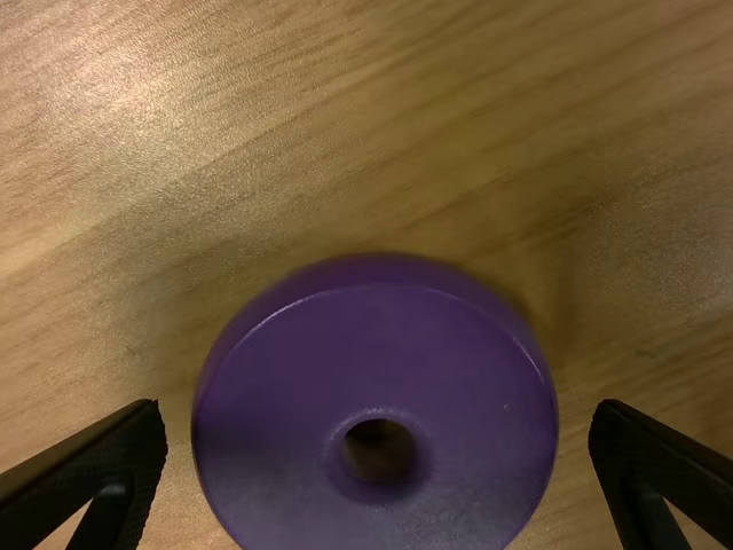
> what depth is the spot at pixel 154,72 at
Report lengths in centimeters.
8.6 centimeters.
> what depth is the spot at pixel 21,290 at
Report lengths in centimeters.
9.6 centimeters.
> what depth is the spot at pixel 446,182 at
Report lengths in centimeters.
9.4 centimeters.
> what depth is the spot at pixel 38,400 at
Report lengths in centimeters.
10.2 centimeters.
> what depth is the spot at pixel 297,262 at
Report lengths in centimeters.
9.7 centimeters.
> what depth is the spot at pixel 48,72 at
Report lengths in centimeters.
8.6 centimeters.
